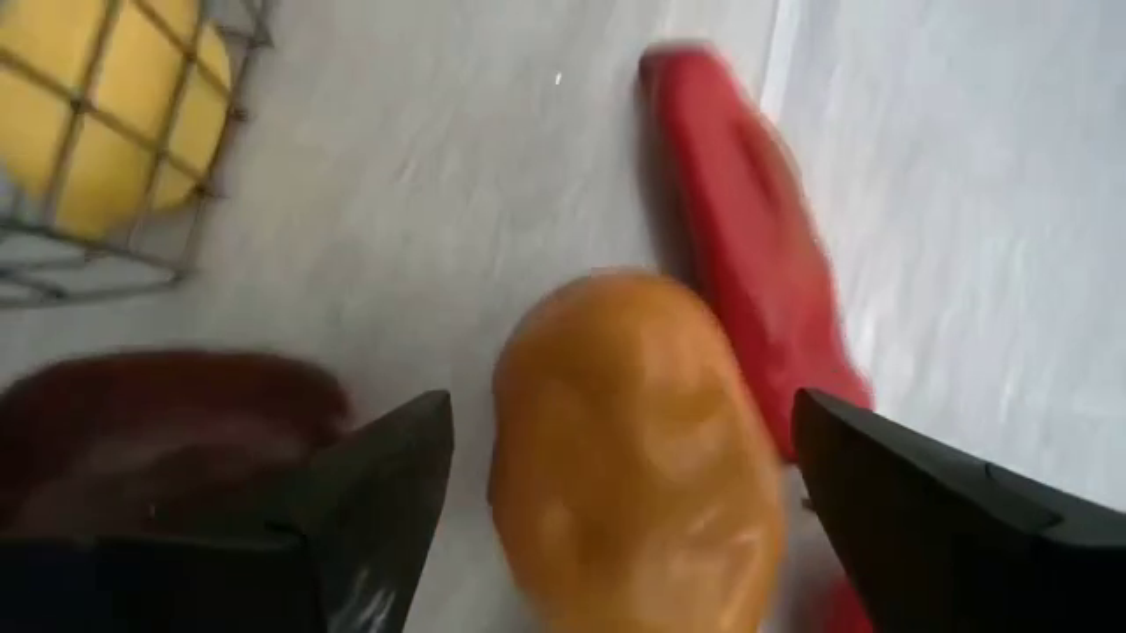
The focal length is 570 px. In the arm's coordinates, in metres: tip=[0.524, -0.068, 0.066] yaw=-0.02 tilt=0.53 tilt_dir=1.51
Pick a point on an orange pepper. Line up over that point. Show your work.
Orange pepper: pixel (634, 458)
Going straight down, the gripper lands at: (621, 417)
Error right in the picture ≈ 0.002 m
Error up in the picture ≈ -0.008 m
Picture right, in the arm's axes = (cos(yaw), sin(yaw)) = (cos(-0.02), sin(-0.02)) = (1.000, -0.020)
Picture up, in the arm's axes = (-sin(yaw), cos(yaw)) = (0.020, 1.000)
Move = error right * picture right + error up * picture up = 0.002 * (1.000, -0.020) + (-0.008) * (0.020, 1.000) = (0.002, -0.008) m
Target = tip + move = (0.524, -0.068) + (0.002, -0.008) = (0.526, -0.076) m
Distance to move = sqrt(0.002^2 + (-0.008)^2) = 0.008 m
Lined up before the move (within 0.02 m)? 0.008 < 0.02, so yes
